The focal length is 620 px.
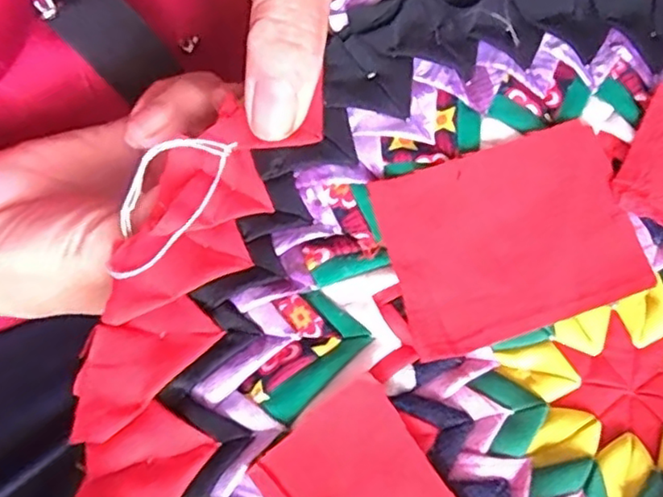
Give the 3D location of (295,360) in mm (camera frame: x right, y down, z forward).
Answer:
(-10, 31, 175)

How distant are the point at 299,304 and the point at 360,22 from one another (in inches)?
3.39

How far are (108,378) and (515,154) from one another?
0.443 feet

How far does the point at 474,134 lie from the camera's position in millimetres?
186

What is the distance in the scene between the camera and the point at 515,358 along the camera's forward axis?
0.558 feet

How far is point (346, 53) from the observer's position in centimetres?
18.9

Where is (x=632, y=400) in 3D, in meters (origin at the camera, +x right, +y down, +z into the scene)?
(0.083, 0.042, 0.163)

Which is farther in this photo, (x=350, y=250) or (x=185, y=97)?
(x=185, y=97)

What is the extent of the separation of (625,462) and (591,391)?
20 millimetres

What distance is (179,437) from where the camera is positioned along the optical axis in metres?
0.173

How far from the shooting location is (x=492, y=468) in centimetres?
15.7

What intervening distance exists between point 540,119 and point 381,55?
5.3 centimetres

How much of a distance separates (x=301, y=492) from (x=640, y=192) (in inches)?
4.99

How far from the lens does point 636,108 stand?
0.611 feet

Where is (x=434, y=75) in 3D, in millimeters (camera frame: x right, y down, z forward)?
(32, -53, 187)

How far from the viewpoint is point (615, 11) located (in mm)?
195

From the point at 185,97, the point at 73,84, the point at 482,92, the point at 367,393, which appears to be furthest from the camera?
the point at 73,84

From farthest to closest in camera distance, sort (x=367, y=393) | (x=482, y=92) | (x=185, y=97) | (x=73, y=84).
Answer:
(x=73, y=84) → (x=185, y=97) → (x=482, y=92) → (x=367, y=393)

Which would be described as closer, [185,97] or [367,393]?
[367,393]

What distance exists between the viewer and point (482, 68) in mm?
188

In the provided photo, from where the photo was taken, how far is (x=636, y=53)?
0.627 feet

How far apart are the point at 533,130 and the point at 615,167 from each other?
1.08 inches
